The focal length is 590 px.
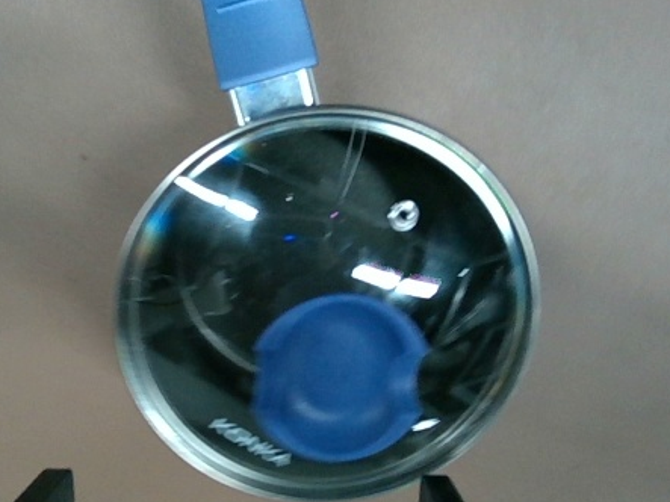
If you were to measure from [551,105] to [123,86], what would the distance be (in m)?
0.21

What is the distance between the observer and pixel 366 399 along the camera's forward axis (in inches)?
7.94

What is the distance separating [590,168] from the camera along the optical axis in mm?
320

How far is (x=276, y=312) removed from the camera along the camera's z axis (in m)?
0.24

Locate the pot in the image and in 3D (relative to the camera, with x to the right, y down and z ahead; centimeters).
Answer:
[328,300], at (-0.2, 1.7, 19.8)

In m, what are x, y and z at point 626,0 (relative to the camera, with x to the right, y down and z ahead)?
(0.139, -0.120, 0.300)

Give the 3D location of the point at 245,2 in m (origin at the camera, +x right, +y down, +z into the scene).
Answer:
(-0.030, -0.084, 0.200)

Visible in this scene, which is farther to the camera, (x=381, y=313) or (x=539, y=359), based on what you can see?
(x=539, y=359)

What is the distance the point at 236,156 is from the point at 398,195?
0.06m

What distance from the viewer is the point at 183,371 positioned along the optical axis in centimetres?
24.3

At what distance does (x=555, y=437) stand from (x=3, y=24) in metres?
0.38

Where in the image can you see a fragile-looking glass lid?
(251, 241)

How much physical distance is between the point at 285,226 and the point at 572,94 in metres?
0.17

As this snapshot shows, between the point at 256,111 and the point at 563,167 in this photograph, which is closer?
the point at 256,111

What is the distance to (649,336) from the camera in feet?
1.15

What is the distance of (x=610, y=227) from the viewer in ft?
1.08

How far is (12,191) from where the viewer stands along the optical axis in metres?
0.29

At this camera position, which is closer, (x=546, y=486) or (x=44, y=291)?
(x=44, y=291)

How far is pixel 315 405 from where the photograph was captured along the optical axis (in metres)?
0.20
